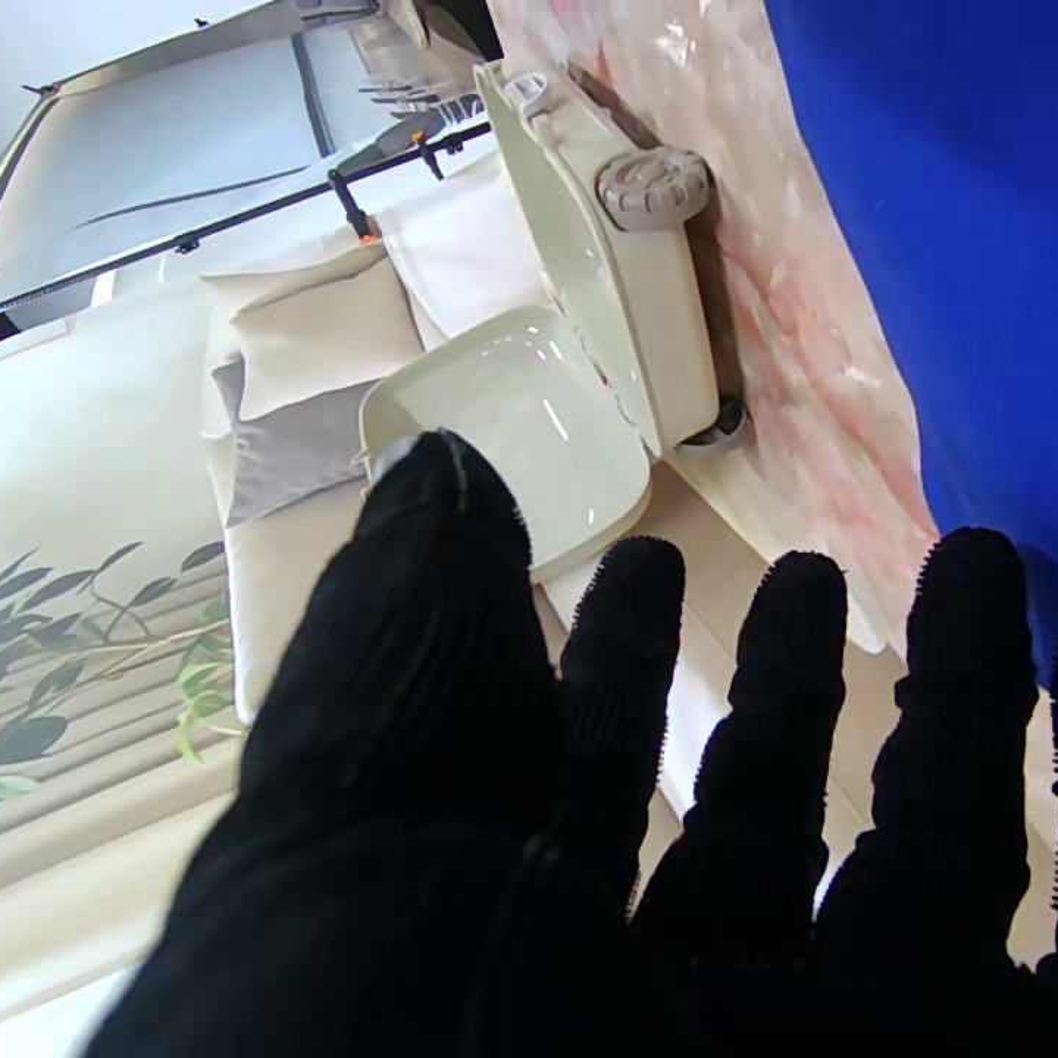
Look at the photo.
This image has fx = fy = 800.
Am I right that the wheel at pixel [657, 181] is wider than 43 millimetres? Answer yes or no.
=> Yes
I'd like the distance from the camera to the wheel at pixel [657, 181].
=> 406 millimetres
